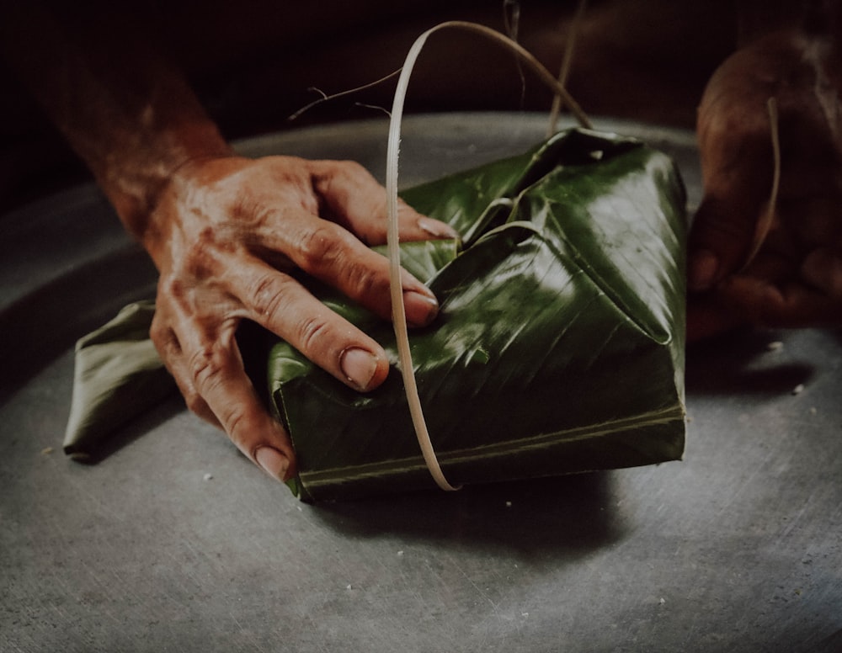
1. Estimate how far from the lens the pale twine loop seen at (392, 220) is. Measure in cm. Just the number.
39.8
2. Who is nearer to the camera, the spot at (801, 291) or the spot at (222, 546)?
spot at (222, 546)
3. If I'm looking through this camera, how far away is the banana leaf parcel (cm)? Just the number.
45.5
